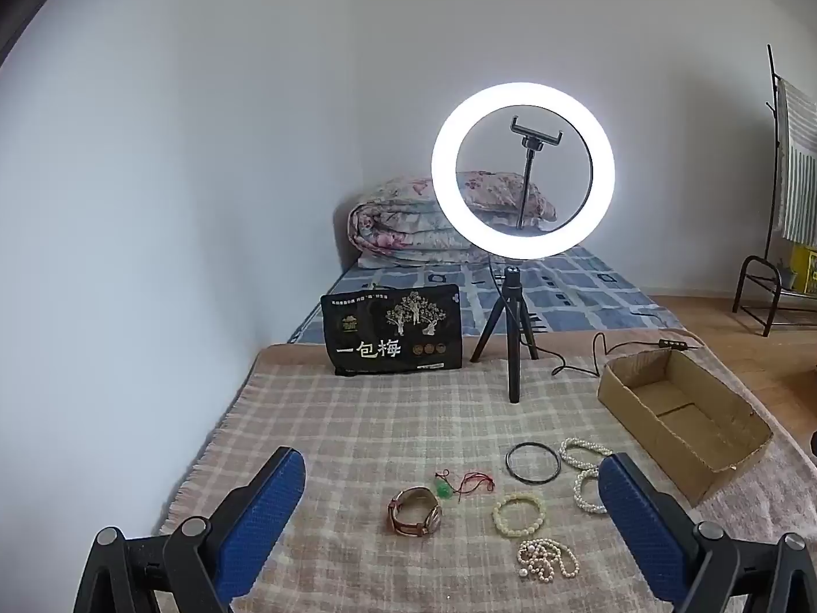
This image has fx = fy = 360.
If the centre marker had to be moved to sit on the cardboard box located at [704, 434], should the marker go left or right?
right
Suppose a toy car drives from the cardboard box located at [704, 434] straight to the photo's right side. Does it have to cross the middle of the photo?
no
